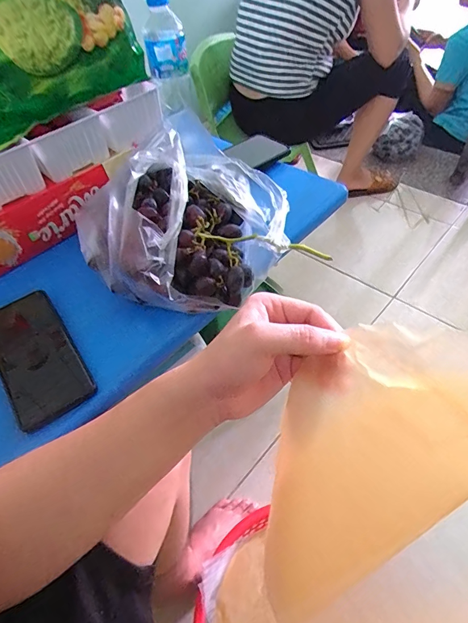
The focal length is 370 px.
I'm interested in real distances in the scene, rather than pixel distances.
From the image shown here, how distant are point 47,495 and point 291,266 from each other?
3.339 ft

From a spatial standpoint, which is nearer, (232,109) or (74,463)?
(74,463)

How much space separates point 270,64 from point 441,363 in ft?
3.66

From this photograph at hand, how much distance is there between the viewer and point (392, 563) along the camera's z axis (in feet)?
0.73

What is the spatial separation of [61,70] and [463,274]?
1202 mm

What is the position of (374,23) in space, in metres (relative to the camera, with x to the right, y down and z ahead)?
(0.377, -0.777, 1.007)

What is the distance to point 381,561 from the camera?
0.23 meters

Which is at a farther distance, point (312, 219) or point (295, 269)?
point (295, 269)

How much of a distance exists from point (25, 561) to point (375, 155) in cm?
169.9

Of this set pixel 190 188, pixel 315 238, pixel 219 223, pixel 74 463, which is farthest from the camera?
pixel 315 238

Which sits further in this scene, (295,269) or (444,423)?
(295,269)

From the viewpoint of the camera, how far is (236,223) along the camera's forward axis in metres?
0.48

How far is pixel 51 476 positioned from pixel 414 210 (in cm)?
140.7

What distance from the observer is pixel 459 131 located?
65.55 inches

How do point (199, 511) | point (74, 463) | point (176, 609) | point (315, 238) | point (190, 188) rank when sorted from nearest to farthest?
point (74, 463)
point (190, 188)
point (176, 609)
point (199, 511)
point (315, 238)

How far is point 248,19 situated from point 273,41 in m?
0.09

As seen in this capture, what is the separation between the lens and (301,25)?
1.00 m

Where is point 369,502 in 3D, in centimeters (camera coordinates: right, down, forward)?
(8.7, 12.3, 24.0)

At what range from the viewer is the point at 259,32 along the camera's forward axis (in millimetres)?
1035

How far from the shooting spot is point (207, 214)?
48.7cm

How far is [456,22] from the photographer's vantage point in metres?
1.70

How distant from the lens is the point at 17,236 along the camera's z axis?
19.28 inches

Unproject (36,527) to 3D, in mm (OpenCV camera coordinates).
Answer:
(-142, 155, 268)
